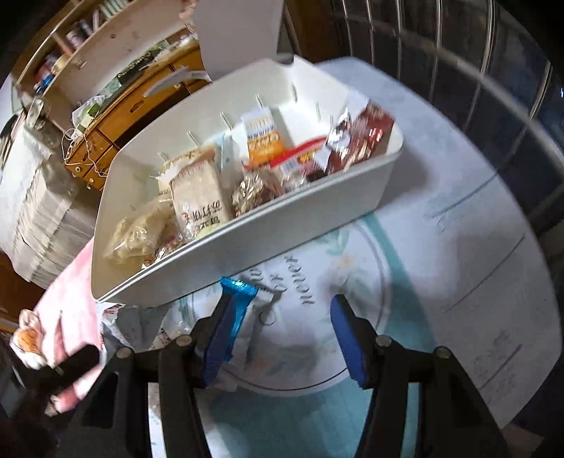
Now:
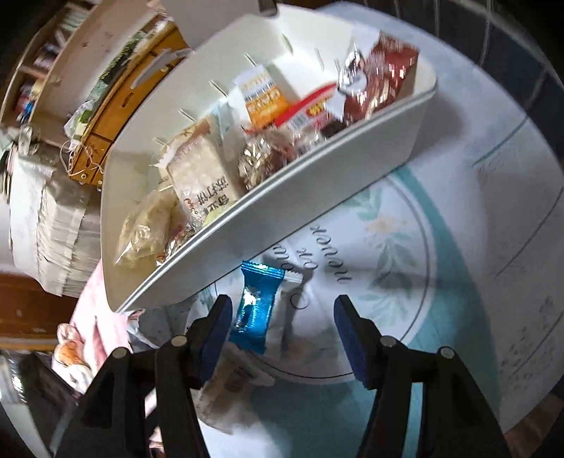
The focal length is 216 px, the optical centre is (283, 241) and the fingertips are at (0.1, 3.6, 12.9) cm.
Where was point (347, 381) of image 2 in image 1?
[304, 394]
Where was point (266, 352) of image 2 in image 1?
[232, 360]
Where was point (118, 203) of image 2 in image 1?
[116, 203]
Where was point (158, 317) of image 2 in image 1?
[133, 316]
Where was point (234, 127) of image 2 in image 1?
[233, 159]
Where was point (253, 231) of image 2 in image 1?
[237, 251]
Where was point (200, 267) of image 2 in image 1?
[184, 275]
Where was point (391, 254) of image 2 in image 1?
[350, 286]
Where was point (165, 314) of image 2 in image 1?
[139, 316]
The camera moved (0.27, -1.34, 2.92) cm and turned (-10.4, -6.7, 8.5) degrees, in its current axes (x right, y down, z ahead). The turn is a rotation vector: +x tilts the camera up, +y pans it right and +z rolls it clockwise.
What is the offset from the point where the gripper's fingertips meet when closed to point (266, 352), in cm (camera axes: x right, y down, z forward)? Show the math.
In image 1: (232, 360)
Lens distortion: too large to triangulate
Depth by eye ~ 17.6 cm
Right of the camera ~ -1.5 cm
Down from the camera ~ 10.1 cm
From the fingertips = (right, down, depth) - fingertips = (-1.5, 10.1, 17.6) - (0.1, 3.6, 12.9) = (-1.6, 6.5, 4.7) cm
Between the fingers? no
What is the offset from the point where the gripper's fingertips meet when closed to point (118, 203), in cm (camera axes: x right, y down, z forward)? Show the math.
In image 1: (116, 203)
Lens distortion: too large to triangulate
Depth by eye ~ 23.3 cm
Right of the camera ~ -22.9 cm
Down from the camera ~ -5.3 cm
From the fingertips = (right, down, depth) - fingertips = (-22.9, -5.3, 23.3) - (0.1, 3.6, 12.9) = (-23.0, -8.9, 10.4) cm
Between the fingers? no
